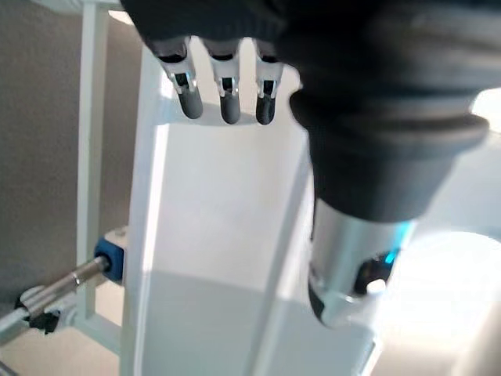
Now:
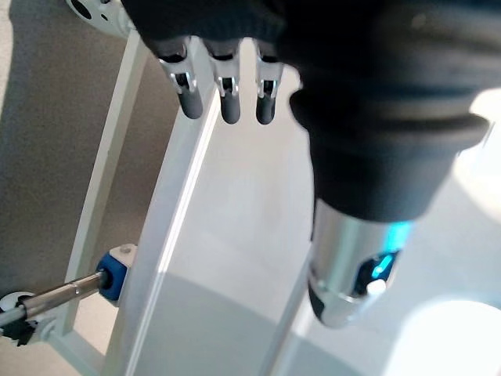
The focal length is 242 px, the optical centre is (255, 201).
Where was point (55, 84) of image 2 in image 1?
[22, 77]
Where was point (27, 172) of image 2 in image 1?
[15, 172]
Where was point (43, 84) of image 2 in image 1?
[9, 79]
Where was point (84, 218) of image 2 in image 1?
[80, 209]
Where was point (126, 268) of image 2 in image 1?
[123, 250]
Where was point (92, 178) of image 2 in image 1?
[79, 169]
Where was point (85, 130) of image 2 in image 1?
[63, 120]
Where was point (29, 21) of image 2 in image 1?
out of view
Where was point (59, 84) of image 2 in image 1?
[25, 77]
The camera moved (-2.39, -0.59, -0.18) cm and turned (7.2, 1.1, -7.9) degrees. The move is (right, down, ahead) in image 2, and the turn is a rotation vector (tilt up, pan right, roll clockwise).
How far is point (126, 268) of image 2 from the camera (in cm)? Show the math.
Match in image 1: (123, 250)
Lens distortion: small
Corrected for the turn = (123, 250) rotated by (-7.2, -1.1, 7.9) degrees = (105, 263)
Shift in x = 105 - 126 = -21 px
Pixels from centre = 105 - 255 = -150 px
Depth = (focal length * move right - pixels from centre * move ahead) / shift = (242 * (-2.39) - (-150) * (-0.18)) / (-21) = (-578.38 - 27) / (-21) = -605.38 / (-21) = 28.8 cm
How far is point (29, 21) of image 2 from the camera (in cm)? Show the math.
Match in image 1: out of view, so can't triangulate
Estimated depth ~ 38.6 cm
